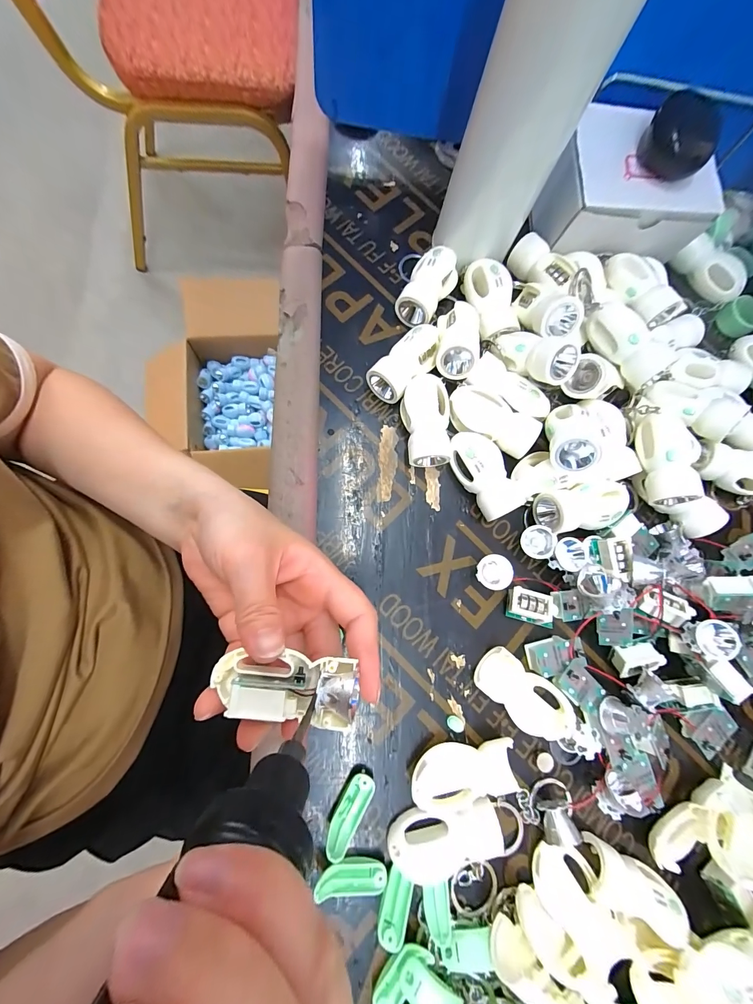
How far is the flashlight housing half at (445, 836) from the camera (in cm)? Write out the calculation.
Endpoints: (388, 851), (503, 835)
Physical size ≈ 6.8 cm
Size in the image = √((503 - 388)² + (851 - 835)²) = 116 px
Focal length ≈ 350 px
Depth = focal length × physical size / size in the image = 350 × 6.8 / 116 = 20.5 cm
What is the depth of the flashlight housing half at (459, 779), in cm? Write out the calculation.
Endpoints: (411, 790), (517, 782)
Physical size ≈ 6.6 cm
Size in the image = √((517 - 411)² + (790 - 782)²) = 106 px
Depth = focal length × physical size / size in the image = 350 × 6.6 / 106 = 21.8 cm
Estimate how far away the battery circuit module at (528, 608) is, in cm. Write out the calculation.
Endpoints: (506, 600), (557, 614)
Physical size ≈ 3.7 cm
Size in the image = √((557 - 506)² + (614 - 600)²) = 53 px
Depth = focal length × physical size / size in the image = 350 × 3.7 / 53 = 24.4 cm
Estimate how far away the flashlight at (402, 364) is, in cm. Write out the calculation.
Endpoints: (373, 394), (438, 331)
Physical size ≈ 6.8 cm
Size in the image = √((438 - 373)² + (394 - 331)²) = 91 px
Depth = focal length × physical size / size in the image = 350 × 6.8 / 91 = 26.2 cm
